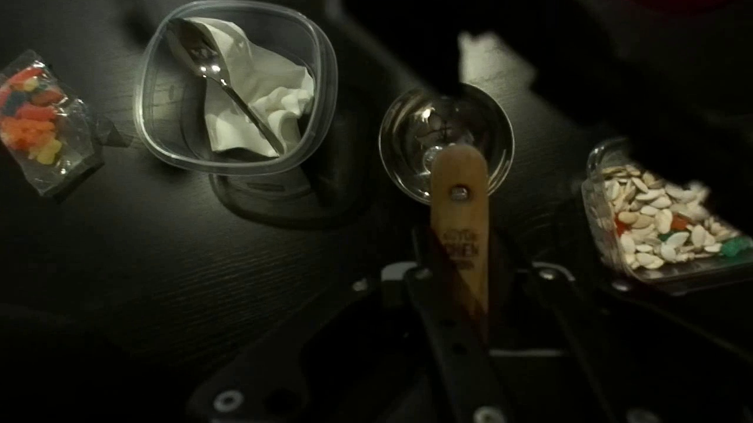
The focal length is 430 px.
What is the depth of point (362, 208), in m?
0.443
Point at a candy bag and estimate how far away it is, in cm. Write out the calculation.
Position in the image: (36, 123)
Opposite edges: (12, 156), (74, 95)
Apparent size = √((74 - 12)² + (156 - 95)²) = 87 px
Real size ≈ 8.5 cm
Distance = focal length · real size / apparent size = 430 · 8.5 / 87 = 42.0 cm
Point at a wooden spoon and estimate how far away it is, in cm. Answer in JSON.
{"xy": [462, 214], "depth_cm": 15.0}
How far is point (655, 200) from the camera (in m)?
0.413
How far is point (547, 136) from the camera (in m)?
0.456
